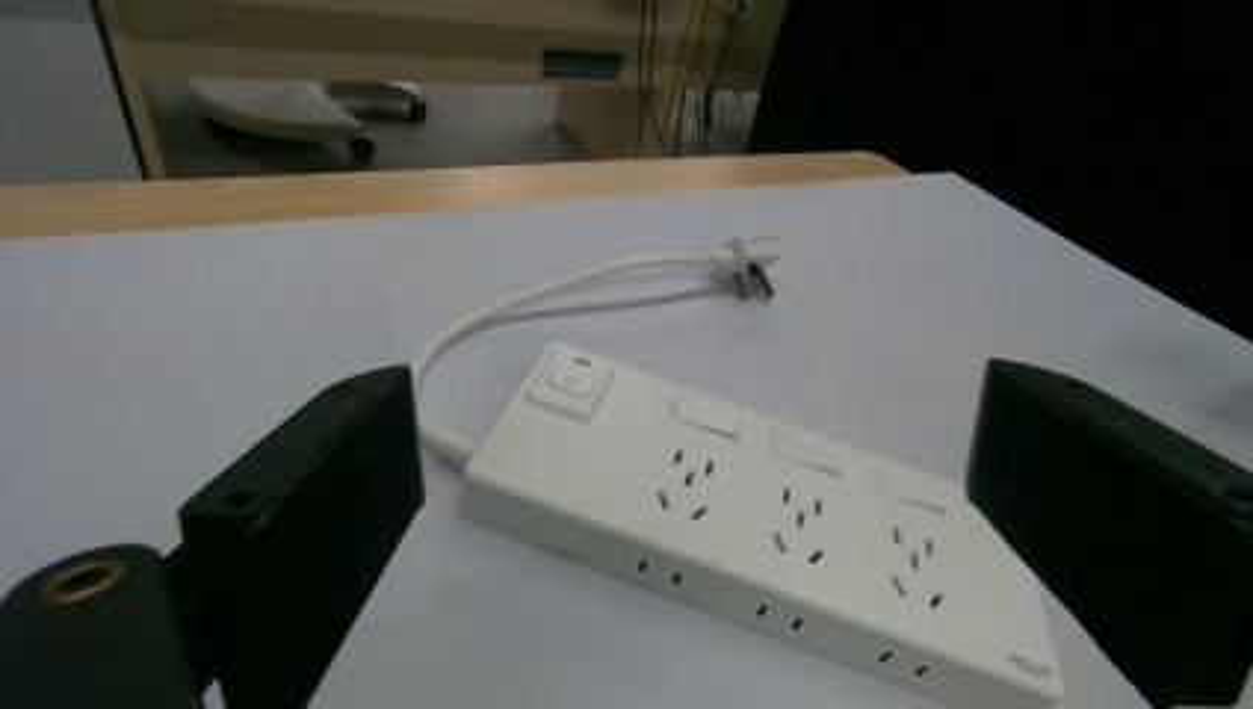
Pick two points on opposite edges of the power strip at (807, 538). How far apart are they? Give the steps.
True span ≈ 21.0 cm
Endpoints: (501, 420), (1047, 631)
Apparent span = √((1047 - 501)² + (631 - 420)²) = 585 px
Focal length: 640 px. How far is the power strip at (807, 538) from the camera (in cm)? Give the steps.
Distance = focal length · true span / apparent span = 640 · 21.0 / 585 = 23.0 cm
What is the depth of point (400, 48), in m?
1.274
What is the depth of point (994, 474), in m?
0.094
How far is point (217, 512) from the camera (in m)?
0.062
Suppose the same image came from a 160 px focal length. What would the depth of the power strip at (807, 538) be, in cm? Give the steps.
Distance = focal length · true span / apparent span = 160 · 21.0 / 585 = 5.7 cm
